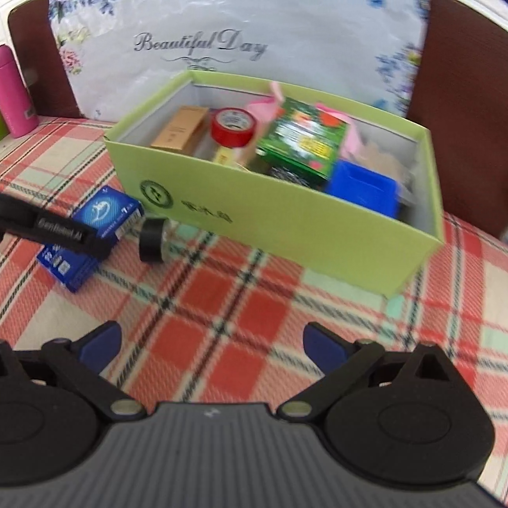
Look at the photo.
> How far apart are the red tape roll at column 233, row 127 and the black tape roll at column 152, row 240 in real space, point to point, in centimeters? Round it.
Roughly 13 centimeters in a straight line.
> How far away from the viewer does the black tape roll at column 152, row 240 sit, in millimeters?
236 millimeters.
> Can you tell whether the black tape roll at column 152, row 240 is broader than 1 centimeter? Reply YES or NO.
YES
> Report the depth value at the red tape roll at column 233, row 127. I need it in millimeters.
Somewhere near 264 millimeters.
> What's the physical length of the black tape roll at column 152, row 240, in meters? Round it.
0.04 meters, roughly.
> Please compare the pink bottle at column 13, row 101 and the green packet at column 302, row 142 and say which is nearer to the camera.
The green packet sits closer.
